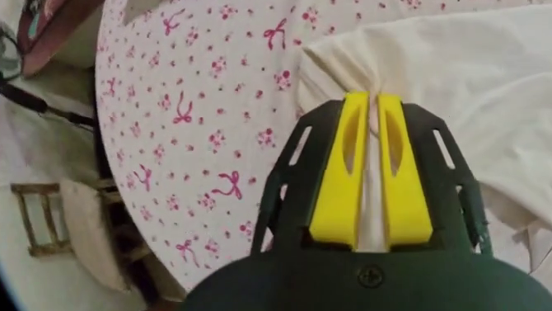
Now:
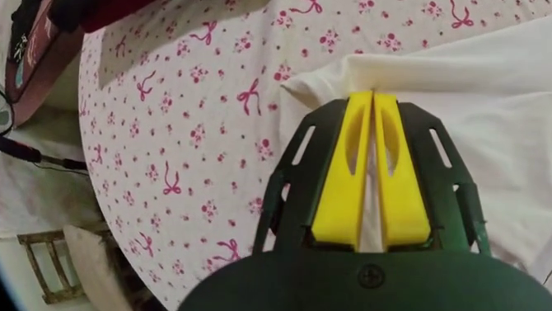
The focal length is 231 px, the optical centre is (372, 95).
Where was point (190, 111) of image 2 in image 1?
[215, 45]
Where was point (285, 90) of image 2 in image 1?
[312, 27]
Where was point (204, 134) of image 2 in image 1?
[225, 66]
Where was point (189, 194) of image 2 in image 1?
[198, 123]
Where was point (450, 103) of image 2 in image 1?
[462, 60]
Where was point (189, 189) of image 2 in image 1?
[199, 118]
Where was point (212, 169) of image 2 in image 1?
[228, 99]
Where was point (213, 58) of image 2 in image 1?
out of view
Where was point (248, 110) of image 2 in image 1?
[272, 45]
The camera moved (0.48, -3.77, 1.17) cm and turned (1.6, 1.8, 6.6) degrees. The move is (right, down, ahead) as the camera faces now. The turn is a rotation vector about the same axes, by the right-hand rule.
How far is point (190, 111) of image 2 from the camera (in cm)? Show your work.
In image 1: (215, 45)
Lens distortion: too large to triangulate
Depth by eye ≈ 16.2 cm
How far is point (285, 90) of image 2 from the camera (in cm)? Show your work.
In image 1: (312, 27)
Lens distortion: small
Without the rotation = (312, 27) rotated by (-1.6, -1.8, -6.6) degrees = (298, 41)
Parallax in y = 41 − 90 = -49 px
Pixels from centre = 41 − 95 = -54 px
Depth = (focal length × move down − pixels from centre × move ahead) / parallax = (231 × (-3.77) − (-54) × 1.17) / (-49) = (-870.87 − (-63.18)) / (-49) = -807.69 / (-49) = 16.5 cm
